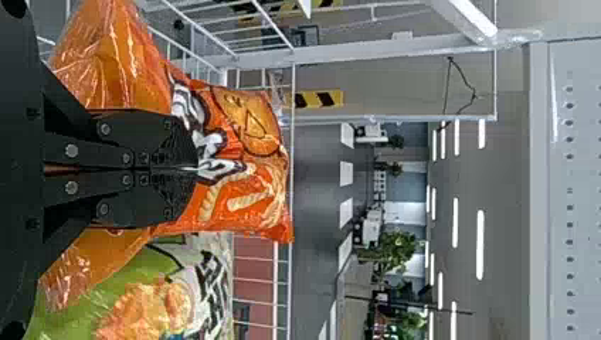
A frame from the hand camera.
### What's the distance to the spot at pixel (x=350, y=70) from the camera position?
Roughly 194 cm

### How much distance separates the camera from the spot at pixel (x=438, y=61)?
Roughly 178 cm

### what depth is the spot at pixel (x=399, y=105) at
Roughly 186 cm

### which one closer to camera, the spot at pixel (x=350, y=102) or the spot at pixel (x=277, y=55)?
The spot at pixel (x=277, y=55)

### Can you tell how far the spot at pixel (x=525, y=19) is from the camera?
Roughly 165 cm

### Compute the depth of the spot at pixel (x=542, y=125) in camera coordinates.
Roughly 29 cm

